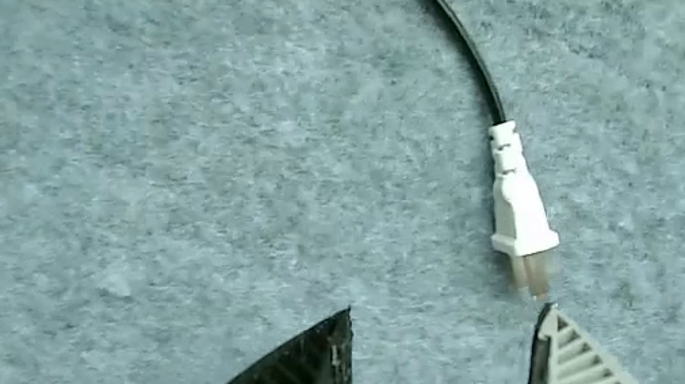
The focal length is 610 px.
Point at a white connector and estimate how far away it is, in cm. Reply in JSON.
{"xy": [524, 235], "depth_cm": 17.8}
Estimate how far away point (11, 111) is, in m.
0.192
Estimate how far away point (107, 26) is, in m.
0.183
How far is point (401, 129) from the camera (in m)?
0.189
